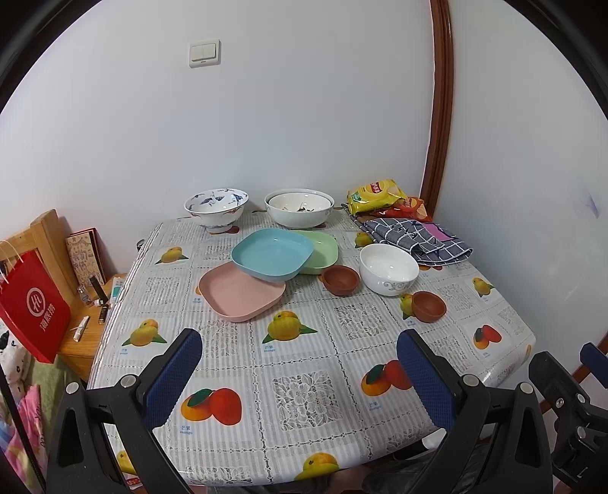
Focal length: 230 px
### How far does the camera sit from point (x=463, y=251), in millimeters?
504 mm

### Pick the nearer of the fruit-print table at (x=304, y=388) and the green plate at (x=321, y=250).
the fruit-print table

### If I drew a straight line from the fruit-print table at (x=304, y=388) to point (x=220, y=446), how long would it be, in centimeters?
13.5 cm

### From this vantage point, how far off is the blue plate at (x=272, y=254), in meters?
0.463 m

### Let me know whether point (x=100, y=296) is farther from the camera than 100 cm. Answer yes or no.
no

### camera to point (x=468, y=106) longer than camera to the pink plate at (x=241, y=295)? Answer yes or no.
yes

